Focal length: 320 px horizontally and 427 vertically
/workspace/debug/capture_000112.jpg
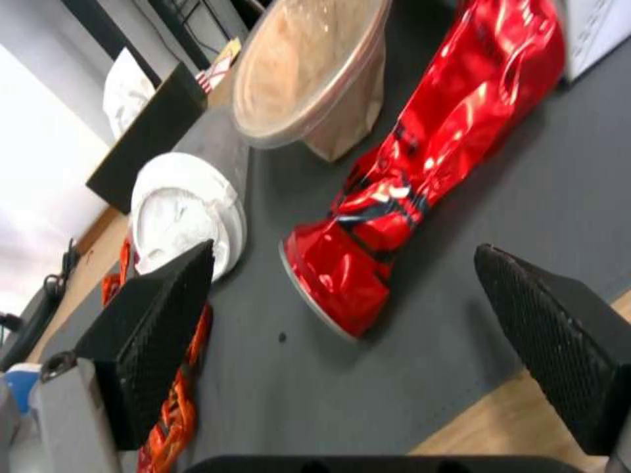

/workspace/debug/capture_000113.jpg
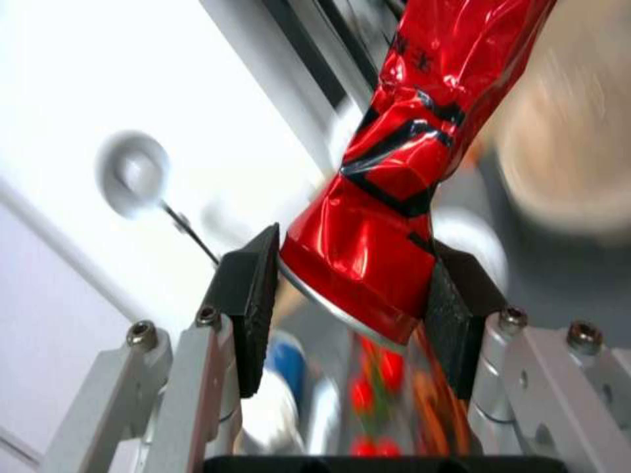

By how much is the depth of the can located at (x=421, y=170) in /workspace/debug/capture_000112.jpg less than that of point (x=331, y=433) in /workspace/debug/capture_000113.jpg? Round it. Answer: 25 cm
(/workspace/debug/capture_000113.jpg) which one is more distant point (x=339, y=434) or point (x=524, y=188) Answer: Point (x=339, y=434)
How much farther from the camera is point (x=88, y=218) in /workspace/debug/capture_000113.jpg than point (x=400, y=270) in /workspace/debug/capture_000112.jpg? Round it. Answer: 88 cm
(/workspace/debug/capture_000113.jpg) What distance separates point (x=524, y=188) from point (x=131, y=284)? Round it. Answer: 124 cm
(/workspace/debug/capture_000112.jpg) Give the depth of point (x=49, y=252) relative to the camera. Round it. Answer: 74 cm
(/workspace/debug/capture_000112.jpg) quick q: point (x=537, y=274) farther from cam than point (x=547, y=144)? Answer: No
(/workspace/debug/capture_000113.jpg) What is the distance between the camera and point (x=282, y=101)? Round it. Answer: 81 cm
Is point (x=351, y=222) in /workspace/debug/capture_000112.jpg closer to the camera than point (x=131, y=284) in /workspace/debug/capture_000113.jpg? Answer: Yes
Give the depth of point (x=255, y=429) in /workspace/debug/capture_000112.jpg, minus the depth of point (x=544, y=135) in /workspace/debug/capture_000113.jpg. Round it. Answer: -15 cm
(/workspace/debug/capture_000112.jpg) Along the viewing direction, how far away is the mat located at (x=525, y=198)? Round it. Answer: 15 cm
